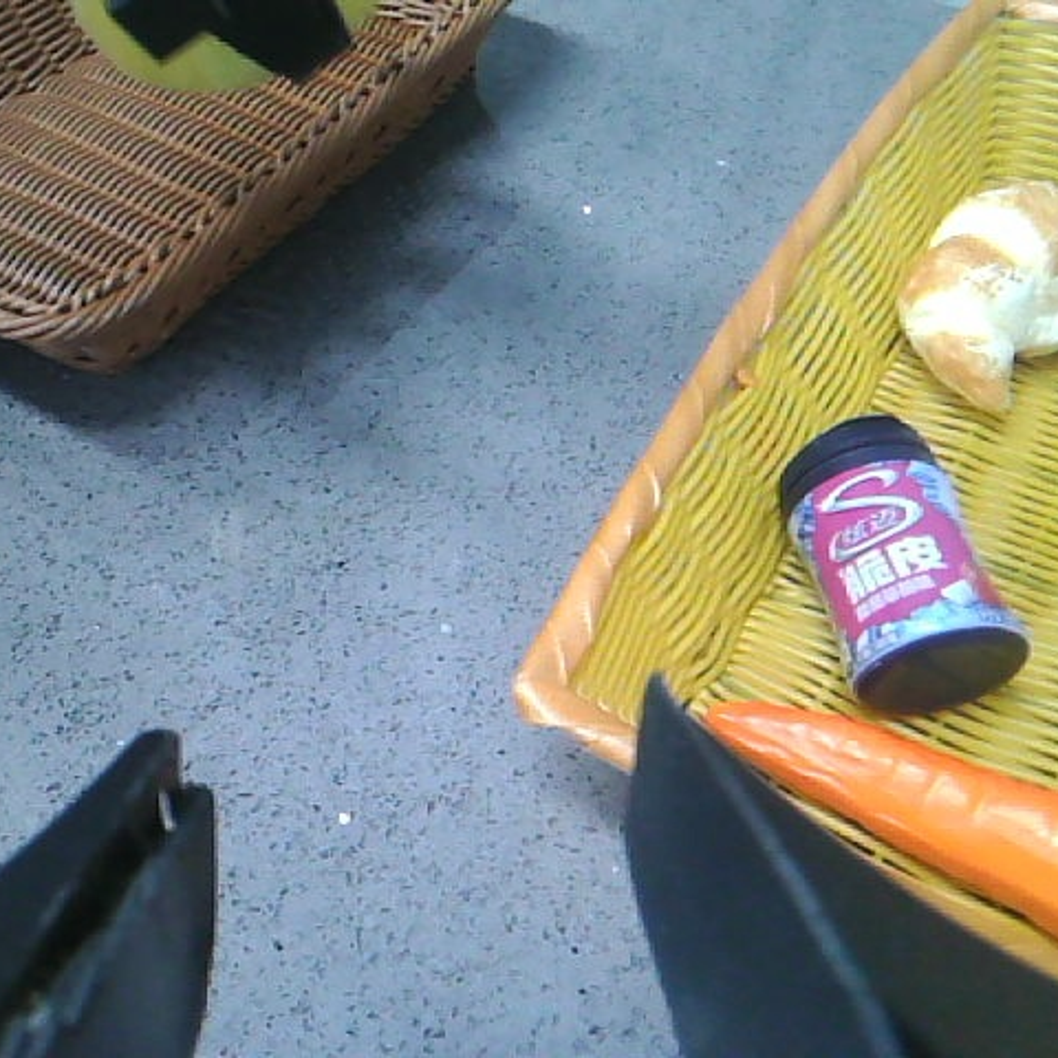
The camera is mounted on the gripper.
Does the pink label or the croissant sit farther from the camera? The croissant lies farther out.
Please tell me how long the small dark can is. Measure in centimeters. Around 8.7 cm long.
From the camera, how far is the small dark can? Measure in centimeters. It's about 29.0 cm away.
